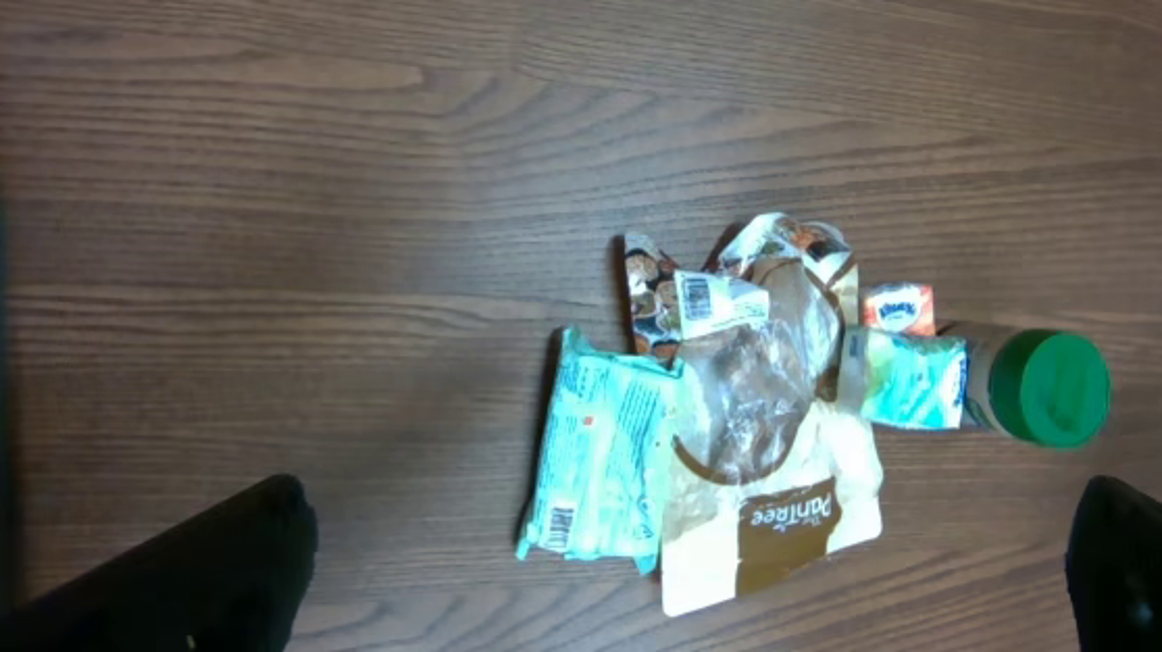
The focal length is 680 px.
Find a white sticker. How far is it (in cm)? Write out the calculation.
Location: (723, 301)
Endpoints: (680, 305), (767, 295)
Span in pixels = √((767 − 680)² + (305 − 295)²) = 88 px
Actual span ≈ 4.8 cm
Depth = focal length × actual span ÷ span in pixels = 680 × 4.8 ÷ 88 = 37.1 cm
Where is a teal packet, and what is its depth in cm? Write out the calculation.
Location: (602, 478)
Endpoints: (586, 558), (629, 357)
Span in pixels = √((629 − 586)² + (558 − 357)²) = 206 px
Actual span ≈ 11.3 cm
Depth = focal length × actual span ÷ span in pixels = 680 × 11.3 ÷ 206 = 37.3 cm
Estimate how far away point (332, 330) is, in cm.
34.8
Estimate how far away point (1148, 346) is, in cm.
50.4
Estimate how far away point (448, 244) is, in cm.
36.4
